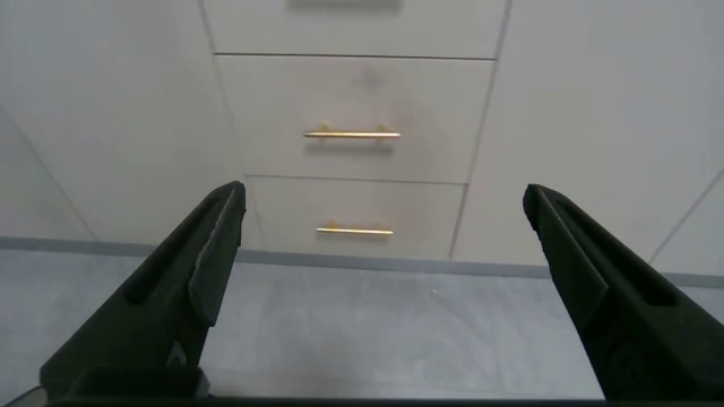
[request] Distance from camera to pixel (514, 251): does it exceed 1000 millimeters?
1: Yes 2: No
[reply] 2
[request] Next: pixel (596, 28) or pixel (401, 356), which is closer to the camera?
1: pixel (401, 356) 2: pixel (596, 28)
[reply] 2
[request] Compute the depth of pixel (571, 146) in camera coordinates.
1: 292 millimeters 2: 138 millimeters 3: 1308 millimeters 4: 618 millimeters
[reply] 4
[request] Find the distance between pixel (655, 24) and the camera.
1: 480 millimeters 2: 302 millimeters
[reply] 1
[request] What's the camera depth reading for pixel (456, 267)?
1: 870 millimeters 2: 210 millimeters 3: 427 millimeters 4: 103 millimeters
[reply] 1
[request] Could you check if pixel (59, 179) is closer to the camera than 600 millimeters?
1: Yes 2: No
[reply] 2
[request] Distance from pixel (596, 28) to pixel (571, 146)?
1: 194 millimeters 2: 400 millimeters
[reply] 1
